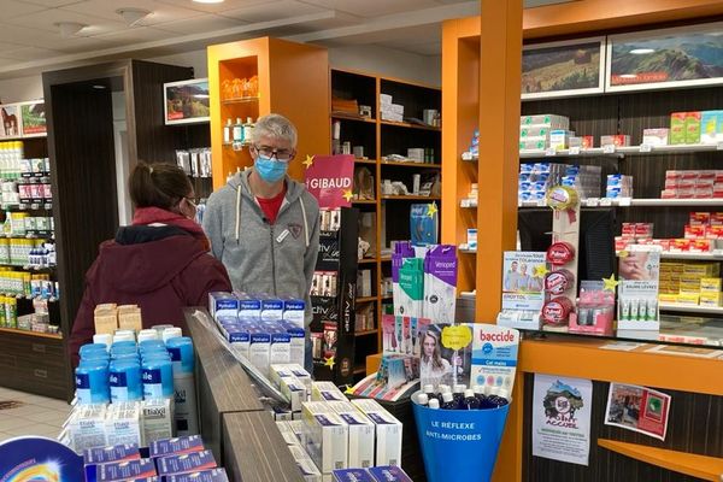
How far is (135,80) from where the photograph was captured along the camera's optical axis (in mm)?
6039

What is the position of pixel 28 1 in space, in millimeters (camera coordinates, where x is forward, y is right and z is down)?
(5012, -2562, -1839)

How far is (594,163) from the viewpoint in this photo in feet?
18.0

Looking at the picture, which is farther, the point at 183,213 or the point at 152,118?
the point at 152,118

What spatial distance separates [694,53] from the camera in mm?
4570

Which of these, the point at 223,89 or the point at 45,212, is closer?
the point at 223,89

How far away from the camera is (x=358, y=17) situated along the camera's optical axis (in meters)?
5.75

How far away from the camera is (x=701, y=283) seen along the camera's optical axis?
467 cm

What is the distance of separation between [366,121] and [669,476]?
4811 millimetres

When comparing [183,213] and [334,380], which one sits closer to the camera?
[183,213]

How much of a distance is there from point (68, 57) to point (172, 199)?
225 inches

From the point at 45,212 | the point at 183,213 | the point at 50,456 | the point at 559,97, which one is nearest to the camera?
the point at 50,456

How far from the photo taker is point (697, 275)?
186 inches

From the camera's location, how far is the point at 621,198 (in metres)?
4.81

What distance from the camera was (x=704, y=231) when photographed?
475 cm

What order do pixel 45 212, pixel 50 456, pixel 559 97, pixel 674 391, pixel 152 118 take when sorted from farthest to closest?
1. pixel 45 212
2. pixel 152 118
3. pixel 559 97
4. pixel 674 391
5. pixel 50 456

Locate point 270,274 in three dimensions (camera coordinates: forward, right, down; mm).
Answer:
(3127, -436, 159)

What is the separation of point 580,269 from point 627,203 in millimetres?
2341

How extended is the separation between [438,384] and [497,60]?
4.22 ft

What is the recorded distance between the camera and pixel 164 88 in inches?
247

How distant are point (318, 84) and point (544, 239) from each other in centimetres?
362

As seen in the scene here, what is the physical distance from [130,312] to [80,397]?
54 centimetres

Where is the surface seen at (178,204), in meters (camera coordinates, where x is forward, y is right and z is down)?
(2.67, -0.75, -0.15)
